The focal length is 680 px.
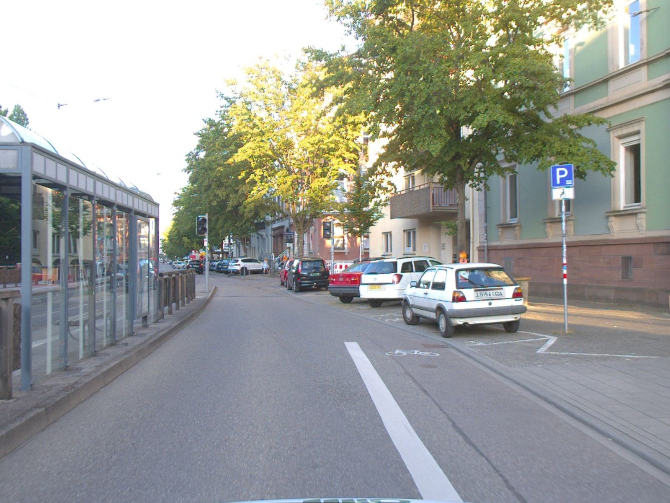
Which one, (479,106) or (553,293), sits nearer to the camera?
(479,106)

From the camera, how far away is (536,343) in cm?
1241

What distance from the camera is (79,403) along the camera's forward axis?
7236 millimetres

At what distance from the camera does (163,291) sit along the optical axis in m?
15.8

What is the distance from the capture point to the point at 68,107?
1844 cm

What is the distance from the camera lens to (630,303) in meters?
19.0

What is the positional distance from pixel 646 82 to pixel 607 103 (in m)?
1.48

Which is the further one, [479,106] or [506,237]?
[506,237]

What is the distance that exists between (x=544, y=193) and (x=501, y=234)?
124 inches

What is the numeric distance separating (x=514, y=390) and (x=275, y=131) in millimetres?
36709

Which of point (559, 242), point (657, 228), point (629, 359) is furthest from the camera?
point (559, 242)

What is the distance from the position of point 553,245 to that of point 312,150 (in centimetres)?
1905

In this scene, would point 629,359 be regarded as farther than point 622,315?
No

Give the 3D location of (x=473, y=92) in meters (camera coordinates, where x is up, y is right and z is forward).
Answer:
(3.93, 3.60, 17.65)

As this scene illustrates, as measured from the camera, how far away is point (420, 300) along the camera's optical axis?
1540 cm

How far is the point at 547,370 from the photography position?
31.1ft

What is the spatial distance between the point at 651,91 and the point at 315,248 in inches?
1483

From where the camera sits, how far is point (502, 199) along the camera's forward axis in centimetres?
2662

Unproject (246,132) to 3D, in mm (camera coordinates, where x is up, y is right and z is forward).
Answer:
(6689, -5223, 39666)

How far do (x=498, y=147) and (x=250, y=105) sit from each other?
911 inches

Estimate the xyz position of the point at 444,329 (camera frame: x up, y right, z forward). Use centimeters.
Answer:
(-154, 227, 1407)

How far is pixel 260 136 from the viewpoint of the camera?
42332 millimetres

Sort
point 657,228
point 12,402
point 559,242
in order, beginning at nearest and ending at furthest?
1. point 12,402
2. point 657,228
3. point 559,242
